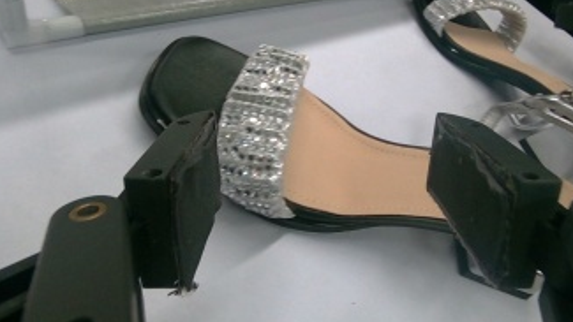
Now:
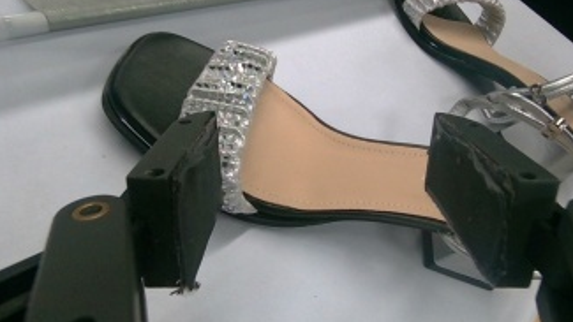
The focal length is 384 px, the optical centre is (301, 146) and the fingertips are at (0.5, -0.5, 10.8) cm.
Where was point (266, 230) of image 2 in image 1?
[303, 235]
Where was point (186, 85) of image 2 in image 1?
[220, 88]
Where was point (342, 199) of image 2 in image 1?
[381, 204]
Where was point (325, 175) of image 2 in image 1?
[362, 179]
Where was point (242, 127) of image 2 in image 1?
[284, 130]
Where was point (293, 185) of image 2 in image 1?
[332, 190]
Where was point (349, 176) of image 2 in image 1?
[387, 181]
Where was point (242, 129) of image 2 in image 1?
[284, 132]
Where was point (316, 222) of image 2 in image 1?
[353, 227]
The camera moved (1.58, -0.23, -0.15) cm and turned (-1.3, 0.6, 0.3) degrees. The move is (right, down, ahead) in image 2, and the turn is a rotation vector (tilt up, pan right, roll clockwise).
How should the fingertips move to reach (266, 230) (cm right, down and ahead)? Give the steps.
Same point in image 1: (303, 235)
Lens distortion: small
Corrected for the turn = (303, 235) rotated by (1.3, -0.6, -0.3) degrees = (299, 226)
Shift in x = 299 - 266 = 33 px
Pixels from centre = 299 - 301 = -2 px
Depth = (focal length * move right - pixels from centre * move ahead) / shift = (384 * 1.58 - (-2) * (-0.15)) / 33 = (606.72 - 0.3) / 33 = 606.42 / 33 = 18.4 cm
Right of the camera = (x - centre x) * depth / focal length = (266 - 301) * 18.4 / 384 = -1.7 cm
Down from the camera = (y - centre y) * depth / focal length = (230 - 146) * 18.4 / 384 = 4.0 cm
From the fingertips = (right, down, depth) - fingertips = (-1.7, 4.0, 18.4) - (0.5, -0.5, 10.8) = (-2.2, 4.5, 7.6) cm
Between the fingers? no
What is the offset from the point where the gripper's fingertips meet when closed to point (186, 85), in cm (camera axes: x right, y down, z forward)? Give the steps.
Same point in image 1: (220, 88)
Lens distortion: small
Corrected for the turn = (220, 88) rotated by (1.3, -0.6, -0.3) degrees = (215, 79)
Shift in x = 215 - 186 = 29 px
Pixels from centre = 215 - 301 = -86 px
Depth = (focal length * move right - pixels from centre * move ahead) / shift = (384 * 1.58 - (-86) * (-0.15)) / 29 = (606.72 - 12.9) / 29 = 593.82 / 29 = 20.5 cm
Right of the camera = (x - centre x) * depth / focal length = (186 - 301) * 20.5 / 384 = -6.1 cm
Down from the camera = (y - centre y) * depth / focal length = (85 - 146) * 20.5 / 384 = -3.3 cm
From the fingertips = (right, down, depth) - fingertips = (-6.1, -3.3, 20.5) - (0.5, -0.5, 10.8) = (-6.6, -2.8, 9.7) cm
Between the fingers? no
